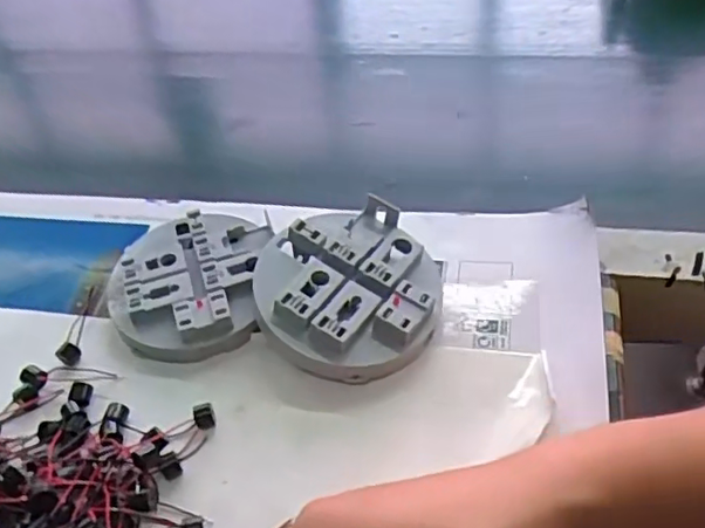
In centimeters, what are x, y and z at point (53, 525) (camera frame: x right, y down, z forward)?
(-13.1, 11.4, 30.1)

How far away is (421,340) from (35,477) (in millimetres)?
200

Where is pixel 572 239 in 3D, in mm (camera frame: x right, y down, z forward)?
(129, -14, 412)

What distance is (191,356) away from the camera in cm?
38.8

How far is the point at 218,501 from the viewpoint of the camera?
0.333m

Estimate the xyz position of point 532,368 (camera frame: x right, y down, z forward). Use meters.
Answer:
(0.093, 0.054, 0.360)

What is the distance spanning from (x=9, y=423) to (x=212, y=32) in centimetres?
77.0

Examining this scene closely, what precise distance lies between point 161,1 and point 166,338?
746 mm

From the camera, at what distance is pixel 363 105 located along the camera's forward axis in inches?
43.83

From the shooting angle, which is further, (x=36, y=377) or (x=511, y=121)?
(x=511, y=121)

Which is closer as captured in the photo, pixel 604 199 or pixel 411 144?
pixel 411 144

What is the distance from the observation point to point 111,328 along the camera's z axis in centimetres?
40.4

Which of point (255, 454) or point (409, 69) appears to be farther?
point (409, 69)

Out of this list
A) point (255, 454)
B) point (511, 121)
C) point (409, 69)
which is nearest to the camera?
point (255, 454)

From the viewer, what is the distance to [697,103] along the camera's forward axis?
1.140 meters

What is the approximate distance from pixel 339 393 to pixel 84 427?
13.2cm

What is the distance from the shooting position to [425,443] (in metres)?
0.348

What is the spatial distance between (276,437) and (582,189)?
1.079 meters

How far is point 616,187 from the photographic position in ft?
4.358

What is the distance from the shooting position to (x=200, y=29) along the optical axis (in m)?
1.033

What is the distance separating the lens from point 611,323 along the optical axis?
0.384 meters

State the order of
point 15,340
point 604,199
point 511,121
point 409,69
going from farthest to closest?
1. point 604,199
2. point 511,121
3. point 409,69
4. point 15,340

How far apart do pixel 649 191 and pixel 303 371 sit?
1.159 m
